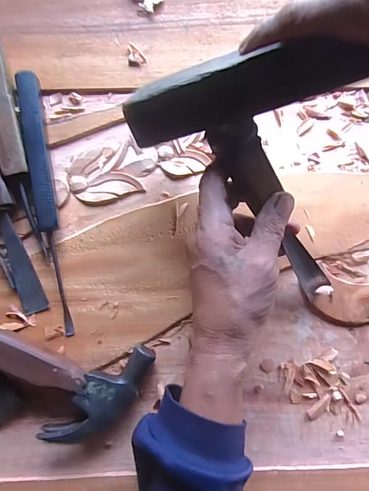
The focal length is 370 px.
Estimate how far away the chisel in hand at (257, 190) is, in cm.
31.9
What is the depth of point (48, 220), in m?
0.335
